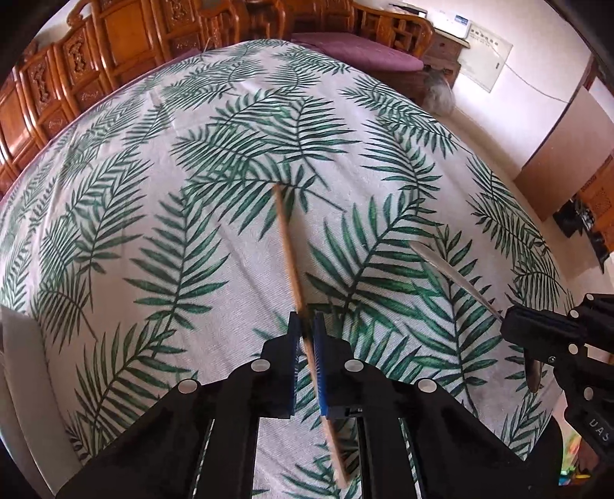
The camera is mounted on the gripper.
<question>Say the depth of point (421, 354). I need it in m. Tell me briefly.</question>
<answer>That's 0.125 m.</answer>
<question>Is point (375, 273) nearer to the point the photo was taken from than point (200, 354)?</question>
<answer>no</answer>
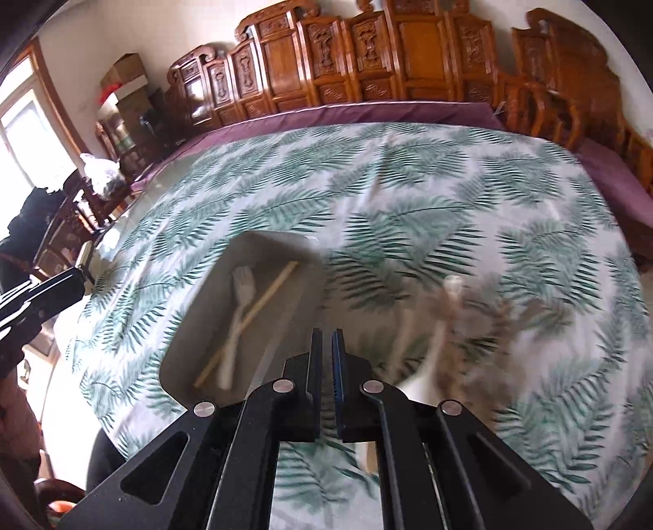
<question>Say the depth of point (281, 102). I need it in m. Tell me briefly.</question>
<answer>That's 1.124 m.</answer>
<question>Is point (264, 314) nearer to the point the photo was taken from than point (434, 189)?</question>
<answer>yes</answer>
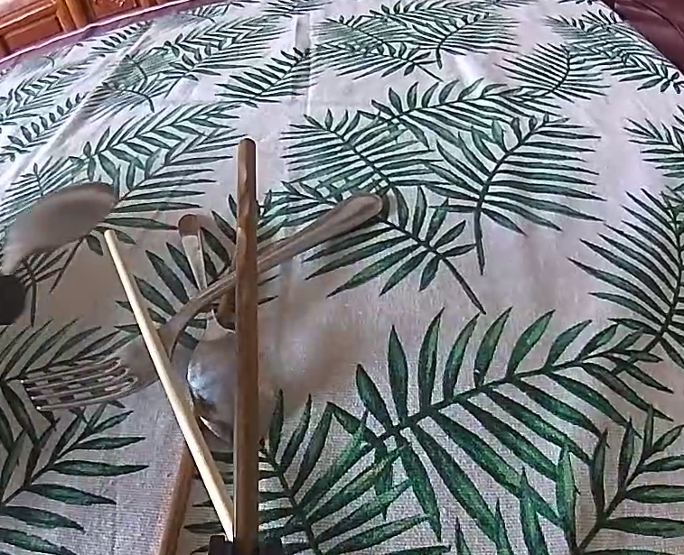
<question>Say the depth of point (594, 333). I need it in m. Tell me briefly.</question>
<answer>That's 0.199 m.</answer>
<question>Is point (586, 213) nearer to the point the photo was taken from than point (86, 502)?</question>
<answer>no</answer>
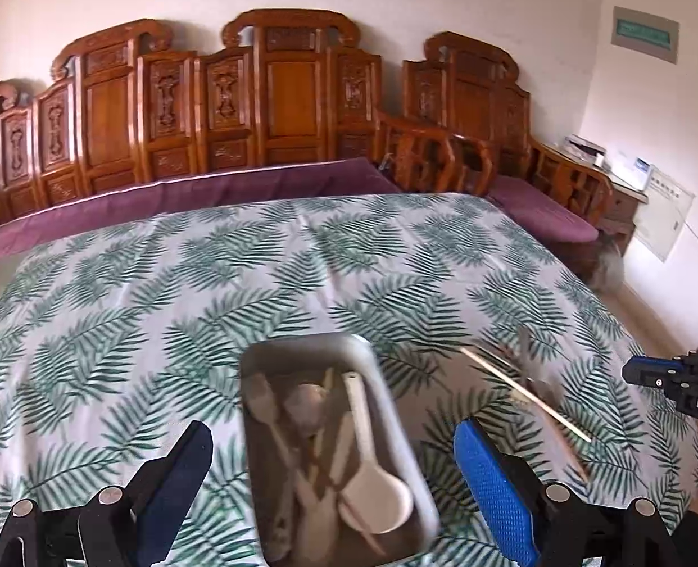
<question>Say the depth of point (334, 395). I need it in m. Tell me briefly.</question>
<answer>That's 0.323 m.</answer>
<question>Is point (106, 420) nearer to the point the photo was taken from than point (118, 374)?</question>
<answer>yes</answer>
